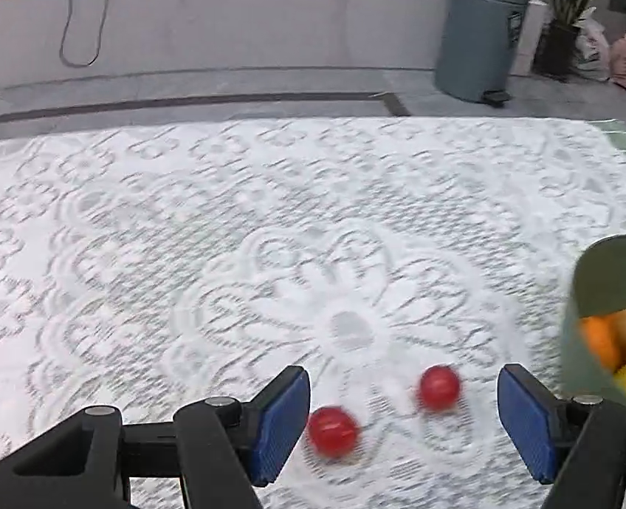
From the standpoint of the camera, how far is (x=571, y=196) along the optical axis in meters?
0.551

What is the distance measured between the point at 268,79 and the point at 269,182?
125.8cm

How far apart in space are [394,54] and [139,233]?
155.0 cm

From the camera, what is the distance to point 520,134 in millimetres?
656

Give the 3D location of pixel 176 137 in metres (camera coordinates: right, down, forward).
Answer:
(-0.150, -0.124, 0.577)

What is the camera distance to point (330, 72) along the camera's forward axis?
1.759 meters

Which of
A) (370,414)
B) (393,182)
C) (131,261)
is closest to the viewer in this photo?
(370,414)

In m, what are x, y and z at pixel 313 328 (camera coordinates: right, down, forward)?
(0.000, 0.052, 0.388)

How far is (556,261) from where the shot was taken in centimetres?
46.5

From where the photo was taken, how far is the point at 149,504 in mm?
281

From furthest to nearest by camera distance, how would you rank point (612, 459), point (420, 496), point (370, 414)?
point (370, 414) → point (420, 496) → point (612, 459)

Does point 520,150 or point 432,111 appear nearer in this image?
point 520,150

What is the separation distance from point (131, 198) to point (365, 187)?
22.5cm

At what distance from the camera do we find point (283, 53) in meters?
1.721

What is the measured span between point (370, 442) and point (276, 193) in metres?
0.263

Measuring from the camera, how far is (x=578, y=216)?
525 millimetres

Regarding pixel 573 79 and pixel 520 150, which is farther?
pixel 573 79

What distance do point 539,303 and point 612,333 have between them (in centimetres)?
9.8

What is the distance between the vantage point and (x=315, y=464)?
0.309 meters

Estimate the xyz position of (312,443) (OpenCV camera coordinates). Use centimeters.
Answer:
(-0.2, 10.9, 30.8)

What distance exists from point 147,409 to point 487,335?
246mm

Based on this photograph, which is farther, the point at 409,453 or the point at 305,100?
the point at 305,100

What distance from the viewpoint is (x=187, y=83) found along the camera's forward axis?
5.353 ft
